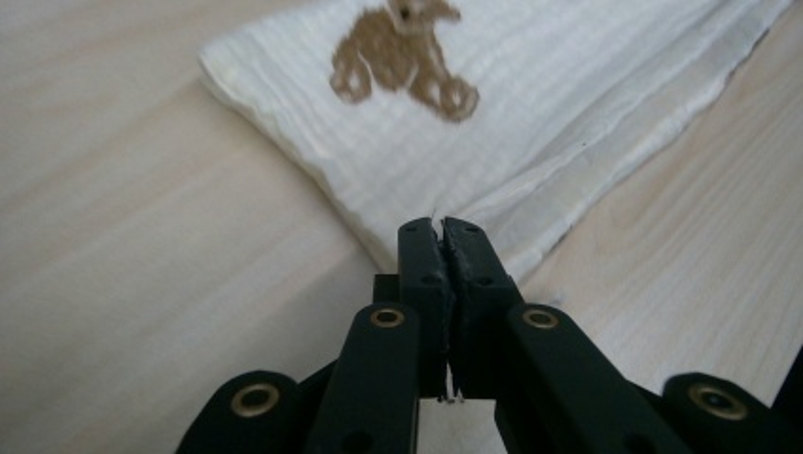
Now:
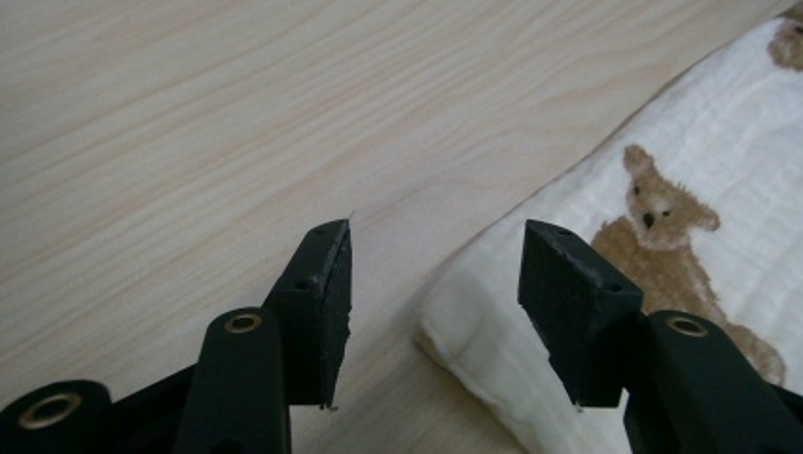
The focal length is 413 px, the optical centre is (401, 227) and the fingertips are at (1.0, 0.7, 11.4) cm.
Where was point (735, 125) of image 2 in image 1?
out of view
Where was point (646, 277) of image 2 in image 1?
[394, 48]
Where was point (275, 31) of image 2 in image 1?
out of view
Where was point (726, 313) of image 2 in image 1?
[448, 69]
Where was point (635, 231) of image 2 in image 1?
[392, 20]
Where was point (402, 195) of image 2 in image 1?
out of view
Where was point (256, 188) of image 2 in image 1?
out of view
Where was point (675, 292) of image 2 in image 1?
[413, 56]
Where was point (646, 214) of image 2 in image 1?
[404, 9]
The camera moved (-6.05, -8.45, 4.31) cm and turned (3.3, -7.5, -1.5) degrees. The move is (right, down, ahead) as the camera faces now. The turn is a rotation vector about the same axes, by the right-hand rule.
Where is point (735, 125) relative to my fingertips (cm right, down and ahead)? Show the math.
In image 1: out of view, so can't triangulate
Estimated depth ~ 16.9 cm
Right of the camera ~ 13.9 cm
Down from the camera ~ -4.2 cm
From the fingertips = (right, down, depth) - fingertips = (13.9, -4.2, 16.9) - (1.0, 0.7, 11.4) = (12.9, -4.9, 5.5) cm
Would the fingertips close on that exact spot? no
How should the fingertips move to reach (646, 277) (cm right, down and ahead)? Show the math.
In image 1: (394, 48)
Lens distortion: small
Corrected for the turn = (394, 48) rotated by (-3.3, 7.5, 1.5) degrees = (452, 75)
Disparity in y = 75 - 277 = -202 px
Pixels from centre = 75 - 227 = -152 px
Depth = (focal length * move down - pixels from centre * move ahead) / disparity = (413 * (-8.45) - (-152) * 4.31) / (-202) = (-3489.85 - (-655.12)) / (-202) = -2834.73 / (-202) = 14.0 cm
Right of the camera = (x - centre x) * depth / focal length = (646 - 401) * 14.0 / 413 = 8.3 cm
Down from the camera = (y - centre y) * depth / focal length = (277 - 227) * 14.0 / 413 = 1.7 cm
From the fingertips = (right, down, depth) - fingertips = (8.3, 1.7, 14.0) - (1.0, 0.7, 11.4) = (7.3, 1.0, 2.6) cm
Would the fingertips close on that exact spot? no
